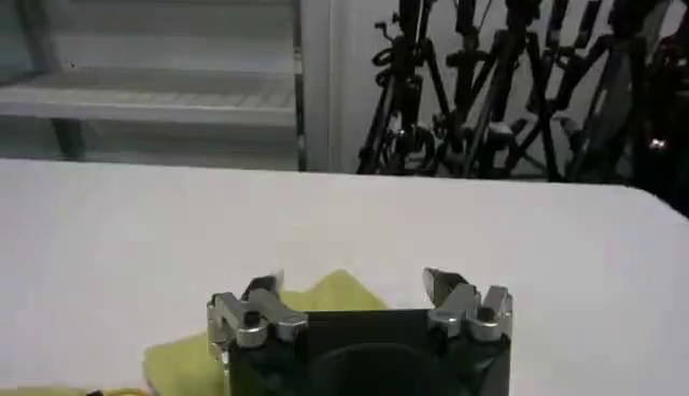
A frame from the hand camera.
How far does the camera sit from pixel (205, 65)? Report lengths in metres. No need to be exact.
About 1.16 m.
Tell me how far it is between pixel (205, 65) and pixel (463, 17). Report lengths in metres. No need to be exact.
It's about 0.81 m.
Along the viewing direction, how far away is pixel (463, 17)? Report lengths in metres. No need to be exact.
0.84 m, roughly.
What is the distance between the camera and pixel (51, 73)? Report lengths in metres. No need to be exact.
I'd estimate 1.13 m.
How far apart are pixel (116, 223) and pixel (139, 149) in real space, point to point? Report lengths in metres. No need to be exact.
Best guess: 1.11 m.
